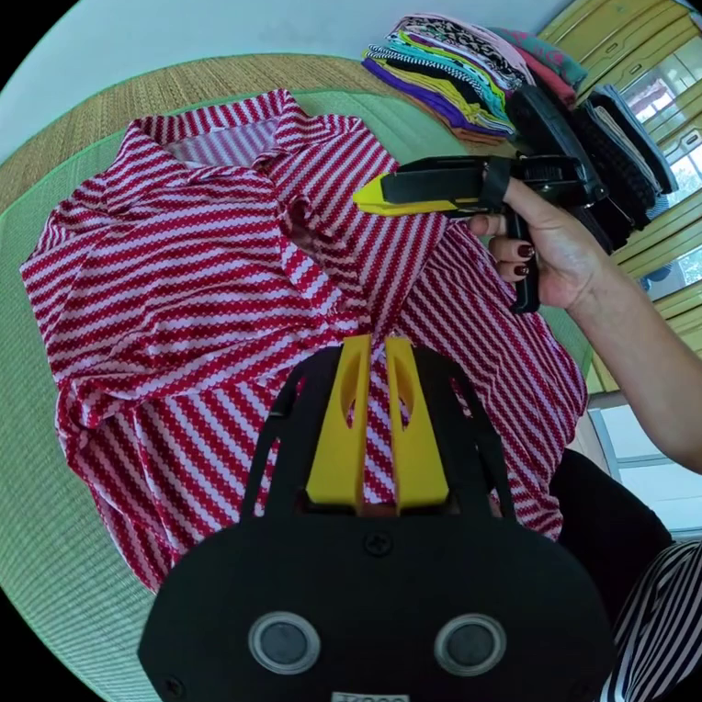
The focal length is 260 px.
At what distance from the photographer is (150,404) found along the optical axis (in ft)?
0.62

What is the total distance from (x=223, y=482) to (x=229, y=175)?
0.34m

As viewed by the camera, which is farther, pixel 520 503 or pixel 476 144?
pixel 476 144

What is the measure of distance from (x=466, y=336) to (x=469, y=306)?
49 mm

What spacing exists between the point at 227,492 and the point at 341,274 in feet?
0.78

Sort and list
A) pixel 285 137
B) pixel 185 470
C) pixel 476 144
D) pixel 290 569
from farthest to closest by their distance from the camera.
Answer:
1. pixel 476 144
2. pixel 285 137
3. pixel 185 470
4. pixel 290 569

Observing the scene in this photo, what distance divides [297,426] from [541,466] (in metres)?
0.35

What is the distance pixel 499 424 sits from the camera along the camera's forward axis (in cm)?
27.6

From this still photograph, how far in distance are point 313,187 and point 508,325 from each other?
1.097 feet

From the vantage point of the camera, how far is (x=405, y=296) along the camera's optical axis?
28.4cm

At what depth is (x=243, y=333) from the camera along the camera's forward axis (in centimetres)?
23.2

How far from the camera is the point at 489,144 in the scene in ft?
1.94

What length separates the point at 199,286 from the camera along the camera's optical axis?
230 mm

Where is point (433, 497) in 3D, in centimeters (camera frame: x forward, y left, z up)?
(6.0, -2.1, -3.9)

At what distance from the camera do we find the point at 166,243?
0.23 meters

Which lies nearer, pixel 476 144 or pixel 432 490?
pixel 432 490

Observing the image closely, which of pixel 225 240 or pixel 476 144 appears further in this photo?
pixel 476 144

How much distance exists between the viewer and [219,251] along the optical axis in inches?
9.38

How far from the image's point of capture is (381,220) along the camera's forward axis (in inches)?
12.47

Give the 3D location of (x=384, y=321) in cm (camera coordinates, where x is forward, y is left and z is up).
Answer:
(26.7, -3.5, 3.1)

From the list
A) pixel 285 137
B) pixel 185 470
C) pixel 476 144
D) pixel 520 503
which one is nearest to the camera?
pixel 185 470

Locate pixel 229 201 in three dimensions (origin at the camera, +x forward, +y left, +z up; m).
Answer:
(0.261, 0.148, 0.175)
